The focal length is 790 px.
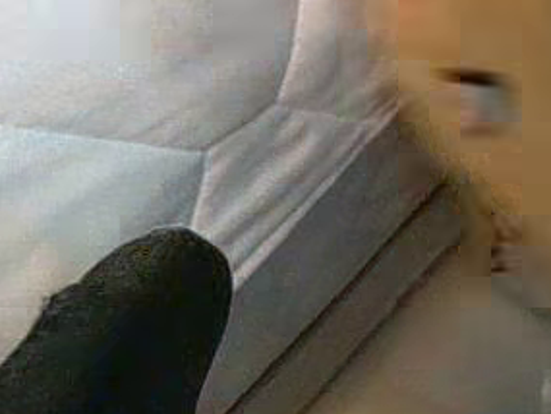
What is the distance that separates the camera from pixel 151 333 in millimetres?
83

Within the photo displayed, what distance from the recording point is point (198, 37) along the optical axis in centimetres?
29.2

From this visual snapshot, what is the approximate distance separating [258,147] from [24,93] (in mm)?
84

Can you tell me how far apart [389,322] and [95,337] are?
72.3 cm

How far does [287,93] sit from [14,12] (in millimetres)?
98

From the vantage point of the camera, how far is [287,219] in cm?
34.2

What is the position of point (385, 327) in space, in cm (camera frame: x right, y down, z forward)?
(11.2, 12.1, 78.0)

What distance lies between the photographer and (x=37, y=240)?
0.942 feet

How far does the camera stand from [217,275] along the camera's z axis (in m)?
0.104

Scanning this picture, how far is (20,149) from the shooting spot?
28.3cm

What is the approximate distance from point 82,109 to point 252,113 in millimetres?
60

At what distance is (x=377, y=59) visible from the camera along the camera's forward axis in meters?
0.325

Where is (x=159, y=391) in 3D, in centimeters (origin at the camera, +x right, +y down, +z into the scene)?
(-1.2, 1.9, 8.4)

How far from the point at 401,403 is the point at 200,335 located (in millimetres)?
697

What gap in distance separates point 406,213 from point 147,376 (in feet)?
1.441

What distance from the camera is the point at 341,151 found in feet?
1.127

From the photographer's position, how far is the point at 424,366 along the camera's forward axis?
0.764 m

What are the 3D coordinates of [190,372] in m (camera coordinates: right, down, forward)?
(-0.009, 0.019, 0.095)
